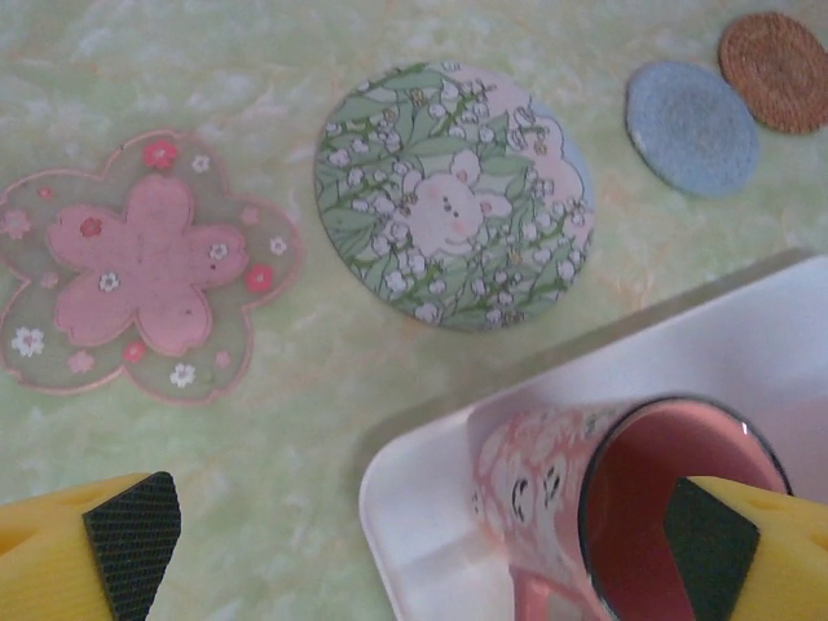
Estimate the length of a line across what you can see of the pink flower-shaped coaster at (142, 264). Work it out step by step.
Actual size ≈ 14.5 cm
Edges: (150, 133), (150, 392)
Size in the image = 392 - 133 = 259 px
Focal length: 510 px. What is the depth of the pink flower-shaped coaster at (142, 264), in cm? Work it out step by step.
Distance from the camera = focal length · actual size / size in the image = 510 · 14.5 / 259 = 28.6 cm
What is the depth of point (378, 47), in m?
0.332
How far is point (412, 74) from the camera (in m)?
0.330
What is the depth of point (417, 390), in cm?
28.5
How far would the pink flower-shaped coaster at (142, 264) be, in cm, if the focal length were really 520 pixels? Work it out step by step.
Distance from the camera = focal length · actual size / size in the image = 520 · 14.5 / 259 = 29.1 cm
